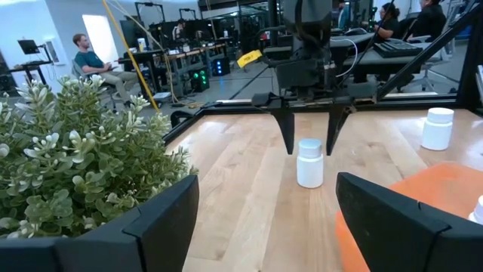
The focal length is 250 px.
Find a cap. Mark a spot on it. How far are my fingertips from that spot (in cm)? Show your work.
Where the fingertips would meet: pixel (266, 181), depth ≈ 11.0 cm
Cap: pixel (309, 144), depth ≈ 36.7 cm
Ahead = object depth - fingertip depth = 36.7 - 11.0 = 25.7 cm
Right of the fingertips ≈ 8.9 cm
Down from the fingertips ≈ -1.0 cm
Distance = √(ahead² + right² + down²) = √(25.7² + 8.9² + (-1.0)²) = 27.2 cm
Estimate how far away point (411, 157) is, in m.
0.43
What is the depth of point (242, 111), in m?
0.78
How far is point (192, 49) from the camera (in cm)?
468.6
